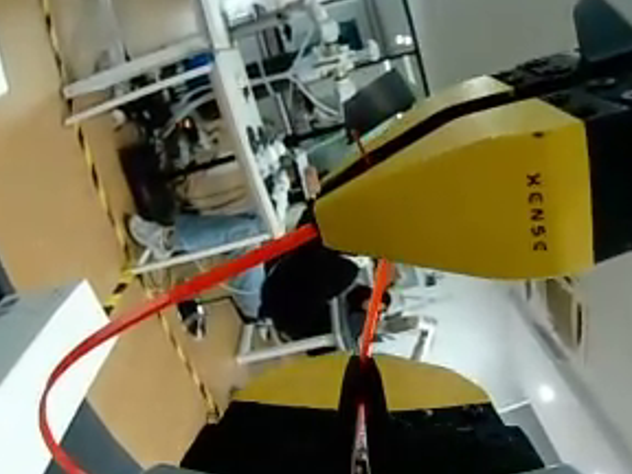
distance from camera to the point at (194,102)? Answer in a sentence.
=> The point at (194,102) sits 281.0 cm from the camera.
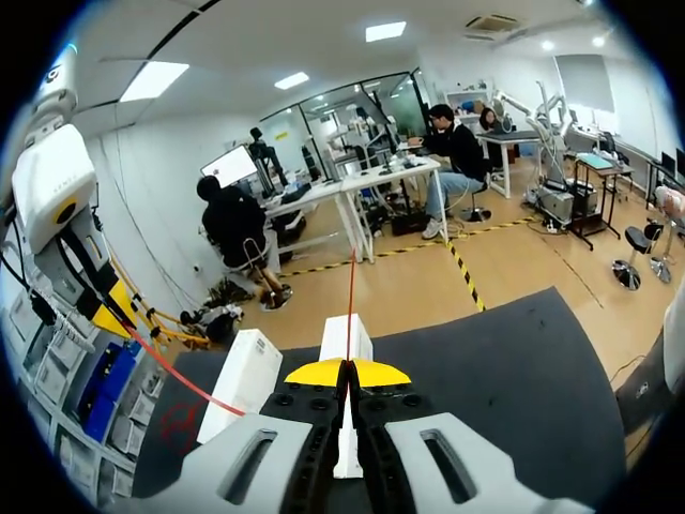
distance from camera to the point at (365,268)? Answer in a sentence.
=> The point at (365,268) sits 204.6 cm from the camera.
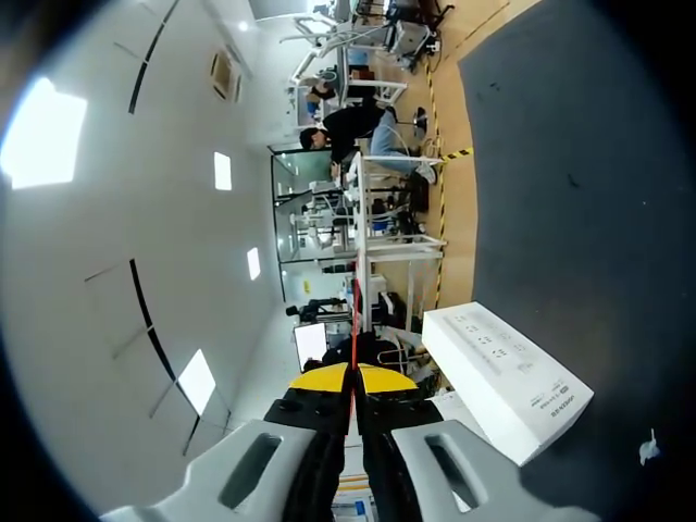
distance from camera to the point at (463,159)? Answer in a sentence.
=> The point at (463,159) sits 142.3 cm from the camera.
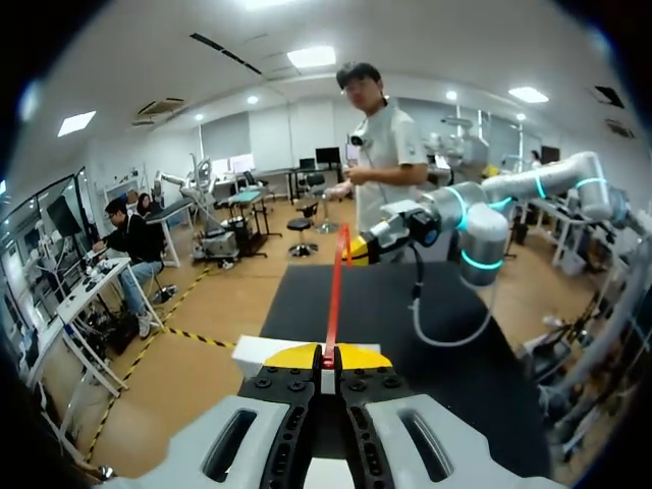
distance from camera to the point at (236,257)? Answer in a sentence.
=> The point at (236,257) sits 257.5 cm from the camera.
